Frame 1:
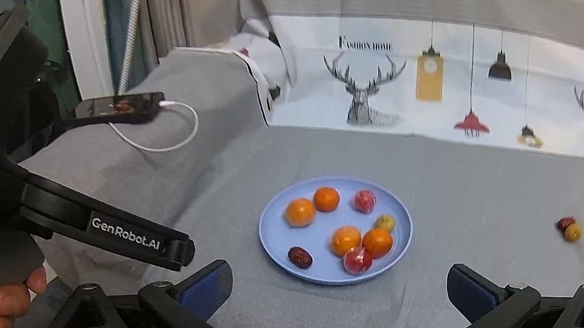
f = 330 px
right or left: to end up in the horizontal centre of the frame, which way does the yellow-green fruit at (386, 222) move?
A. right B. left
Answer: B. left
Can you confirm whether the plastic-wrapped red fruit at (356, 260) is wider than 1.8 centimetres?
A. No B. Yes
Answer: B. Yes
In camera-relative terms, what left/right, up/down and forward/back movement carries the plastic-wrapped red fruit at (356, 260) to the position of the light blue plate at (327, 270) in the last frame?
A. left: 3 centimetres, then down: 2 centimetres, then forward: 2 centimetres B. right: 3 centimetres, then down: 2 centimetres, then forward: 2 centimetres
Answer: A. left: 3 centimetres, then down: 2 centimetres, then forward: 2 centimetres
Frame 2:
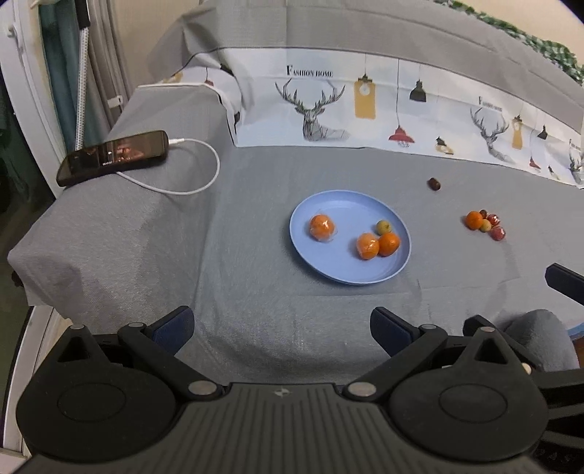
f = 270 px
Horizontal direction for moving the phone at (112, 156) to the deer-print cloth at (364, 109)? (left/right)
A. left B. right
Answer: B. right
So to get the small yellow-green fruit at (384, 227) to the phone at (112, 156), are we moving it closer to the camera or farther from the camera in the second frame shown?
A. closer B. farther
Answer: A. closer
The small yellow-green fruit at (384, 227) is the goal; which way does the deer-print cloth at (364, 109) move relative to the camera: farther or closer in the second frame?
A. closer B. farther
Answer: A. closer
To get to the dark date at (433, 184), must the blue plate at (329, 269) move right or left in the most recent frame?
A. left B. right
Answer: B. right
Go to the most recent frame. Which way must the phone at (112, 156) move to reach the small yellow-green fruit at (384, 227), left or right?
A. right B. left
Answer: A. right
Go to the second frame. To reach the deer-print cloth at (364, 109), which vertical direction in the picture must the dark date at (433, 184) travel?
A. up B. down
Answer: A. up
